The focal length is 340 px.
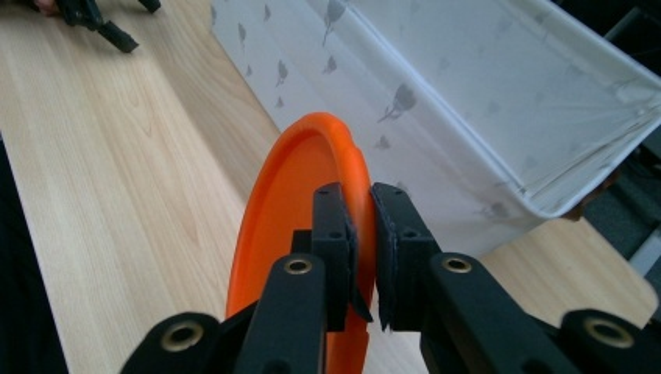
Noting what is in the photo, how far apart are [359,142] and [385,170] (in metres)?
0.04

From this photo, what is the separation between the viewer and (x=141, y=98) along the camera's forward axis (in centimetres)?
40.6

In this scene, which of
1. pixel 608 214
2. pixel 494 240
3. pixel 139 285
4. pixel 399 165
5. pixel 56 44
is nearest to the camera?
pixel 494 240

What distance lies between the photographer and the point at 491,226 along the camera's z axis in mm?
223

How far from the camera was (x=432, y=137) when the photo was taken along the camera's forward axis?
9.01 inches

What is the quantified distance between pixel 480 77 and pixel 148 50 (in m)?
0.46

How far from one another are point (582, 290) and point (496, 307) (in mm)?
465

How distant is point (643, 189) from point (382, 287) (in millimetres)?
2104

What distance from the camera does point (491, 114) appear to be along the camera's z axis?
1.576 feet

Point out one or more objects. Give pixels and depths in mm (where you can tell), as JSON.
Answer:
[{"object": "orange plate", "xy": [301, 211]}, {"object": "bin", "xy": [499, 117], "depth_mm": 474}]

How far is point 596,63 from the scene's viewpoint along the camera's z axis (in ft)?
1.19

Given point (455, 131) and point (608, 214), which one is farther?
point (608, 214)

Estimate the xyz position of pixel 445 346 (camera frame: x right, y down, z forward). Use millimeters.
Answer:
(23, 32, 68)

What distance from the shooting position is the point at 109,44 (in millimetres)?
441

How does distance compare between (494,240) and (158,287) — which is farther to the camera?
(158,287)

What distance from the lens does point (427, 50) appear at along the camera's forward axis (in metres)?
0.53

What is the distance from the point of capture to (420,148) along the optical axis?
0.790 ft

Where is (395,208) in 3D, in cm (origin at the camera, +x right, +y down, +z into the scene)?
(1.8, 0.6, 9.2)
